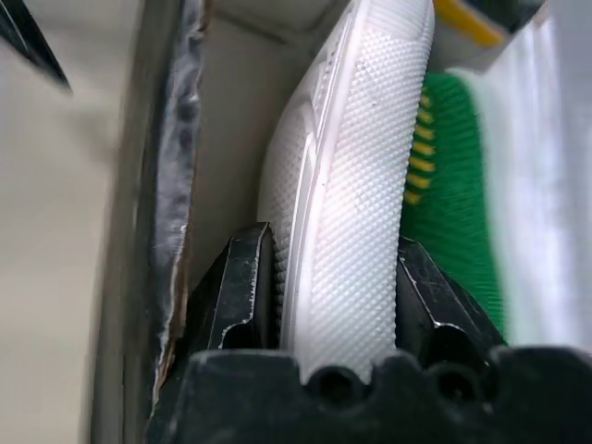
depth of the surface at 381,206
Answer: about 7.1 centimetres
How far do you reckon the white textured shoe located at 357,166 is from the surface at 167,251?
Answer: about 3.9 centimetres
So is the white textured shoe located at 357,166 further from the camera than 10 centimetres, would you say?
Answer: no
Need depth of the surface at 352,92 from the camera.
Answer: about 7.5 centimetres
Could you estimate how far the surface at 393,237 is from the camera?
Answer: about 7.1 centimetres
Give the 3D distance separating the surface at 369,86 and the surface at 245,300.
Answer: about 5.0 centimetres
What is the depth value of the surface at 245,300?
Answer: about 6.2 centimetres
